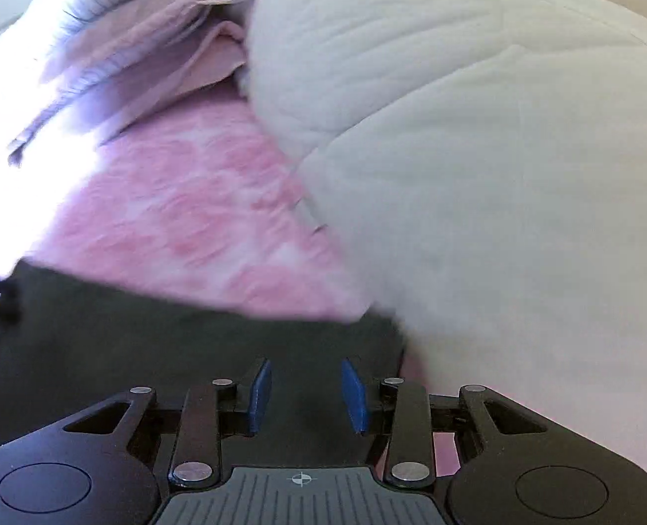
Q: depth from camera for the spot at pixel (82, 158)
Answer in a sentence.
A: The spot at pixel (82, 158) is at a depth of 508 mm.
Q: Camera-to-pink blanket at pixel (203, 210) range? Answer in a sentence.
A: The z-distance from the camera to the pink blanket at pixel (203, 210) is 423 mm.
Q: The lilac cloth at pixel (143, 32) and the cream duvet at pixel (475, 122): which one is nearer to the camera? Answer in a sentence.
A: In this photo, of the lilac cloth at pixel (143, 32) and the cream duvet at pixel (475, 122), the one closer to the camera is the cream duvet.
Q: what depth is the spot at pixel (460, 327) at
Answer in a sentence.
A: The spot at pixel (460, 327) has a depth from the camera of 268 mm.
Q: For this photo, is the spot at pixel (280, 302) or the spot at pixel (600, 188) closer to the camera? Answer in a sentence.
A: In the comparison between the spot at pixel (280, 302) and the spot at pixel (600, 188), the closer to the camera is the spot at pixel (600, 188).
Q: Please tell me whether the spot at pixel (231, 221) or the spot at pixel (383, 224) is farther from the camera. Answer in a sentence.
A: Between the spot at pixel (383, 224) and the spot at pixel (231, 221), the one that lies farther from the camera is the spot at pixel (231, 221).
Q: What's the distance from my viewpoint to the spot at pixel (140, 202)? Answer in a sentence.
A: By my estimate, the spot at pixel (140, 202) is 434 mm from the camera.
